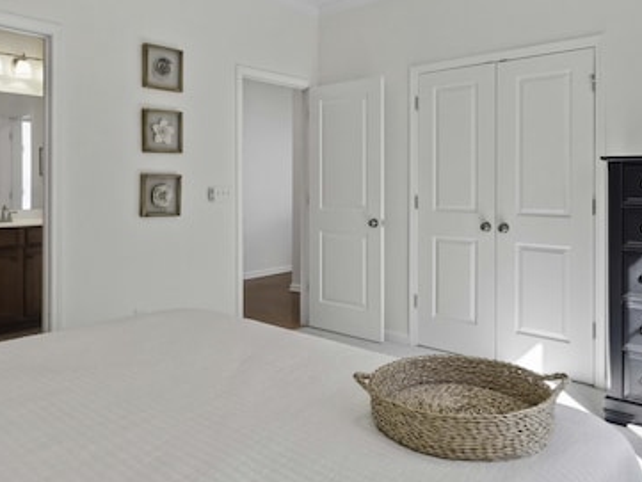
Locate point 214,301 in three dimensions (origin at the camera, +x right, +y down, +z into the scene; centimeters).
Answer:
(-75, 42, 398)

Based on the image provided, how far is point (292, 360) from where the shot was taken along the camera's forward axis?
69.2 inches

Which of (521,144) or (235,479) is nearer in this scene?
(235,479)

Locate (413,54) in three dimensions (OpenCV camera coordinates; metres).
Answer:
(0.69, -1.39, 4.02)

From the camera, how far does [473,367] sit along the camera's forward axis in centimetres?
154

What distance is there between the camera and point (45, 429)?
127 centimetres

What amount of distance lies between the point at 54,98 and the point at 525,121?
284cm

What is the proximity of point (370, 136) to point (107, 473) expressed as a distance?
11.4 feet

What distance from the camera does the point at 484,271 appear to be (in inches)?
149

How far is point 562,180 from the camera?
339cm

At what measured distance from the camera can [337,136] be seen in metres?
4.43

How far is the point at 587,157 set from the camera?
328 centimetres

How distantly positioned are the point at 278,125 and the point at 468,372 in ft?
20.0

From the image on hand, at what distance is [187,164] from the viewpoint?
12.3 feet

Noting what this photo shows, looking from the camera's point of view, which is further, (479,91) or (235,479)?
(479,91)

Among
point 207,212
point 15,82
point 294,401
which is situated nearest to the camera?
point 294,401

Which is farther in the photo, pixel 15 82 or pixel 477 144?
pixel 15 82

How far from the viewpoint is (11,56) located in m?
4.63

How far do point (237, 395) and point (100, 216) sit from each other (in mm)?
2229

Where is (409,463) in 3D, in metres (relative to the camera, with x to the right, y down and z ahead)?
(0.17, 0.43, 1.12)

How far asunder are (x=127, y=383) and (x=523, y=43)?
3136mm

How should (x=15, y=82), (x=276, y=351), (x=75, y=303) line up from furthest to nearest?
(x=15, y=82), (x=75, y=303), (x=276, y=351)

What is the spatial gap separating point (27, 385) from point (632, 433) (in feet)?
8.53
